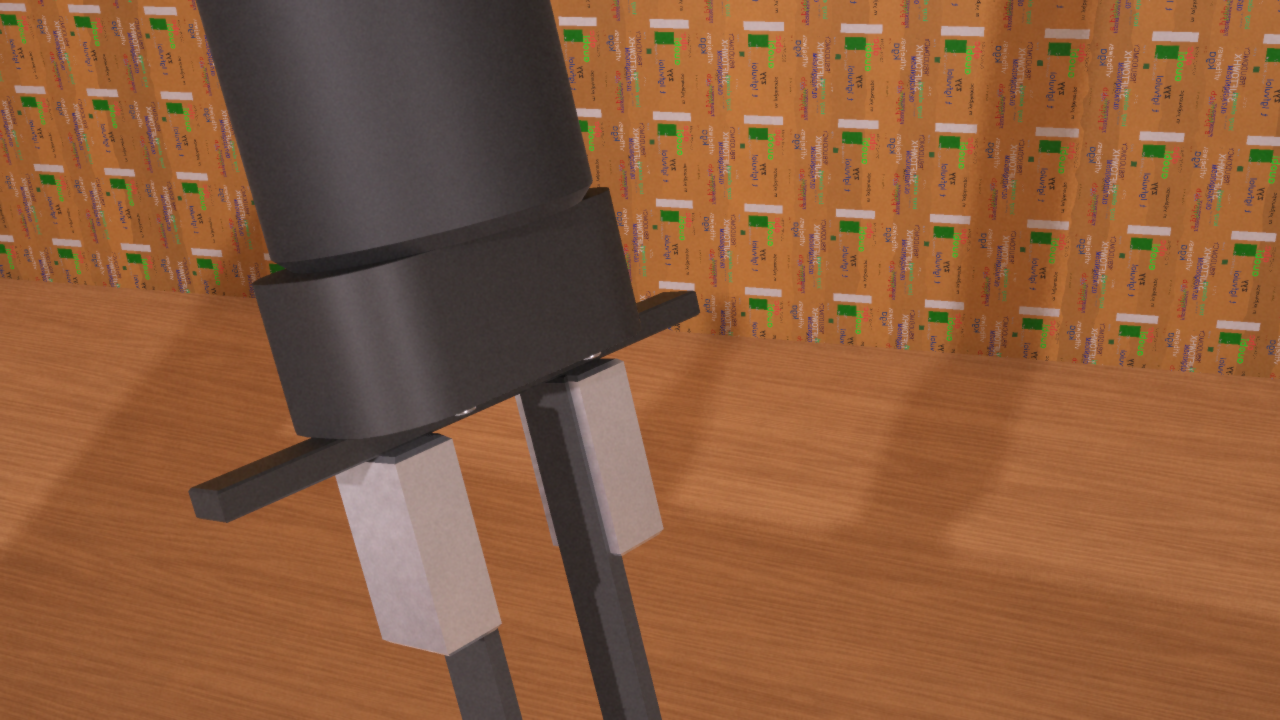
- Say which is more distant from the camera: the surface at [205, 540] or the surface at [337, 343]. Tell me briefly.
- The surface at [205, 540].
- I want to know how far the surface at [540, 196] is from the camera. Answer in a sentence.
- Its depth is about 10.2 inches.
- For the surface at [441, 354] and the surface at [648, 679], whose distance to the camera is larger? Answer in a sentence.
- That would be the surface at [648, 679].
